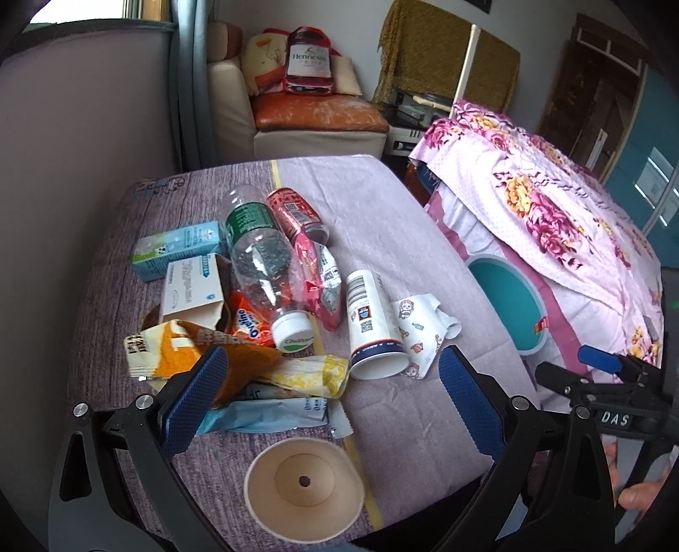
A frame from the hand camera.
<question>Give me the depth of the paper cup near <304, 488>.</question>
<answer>Its depth is about 172 millimetres.</answer>
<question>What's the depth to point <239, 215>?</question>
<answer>Roughly 262 millimetres.</answer>
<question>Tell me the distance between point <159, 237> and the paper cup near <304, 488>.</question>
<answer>335 millimetres or so.</answer>
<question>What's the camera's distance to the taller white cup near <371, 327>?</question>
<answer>234 millimetres from the camera.</answer>
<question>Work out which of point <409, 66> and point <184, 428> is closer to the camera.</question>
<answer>I'd say point <184, 428>.</answer>
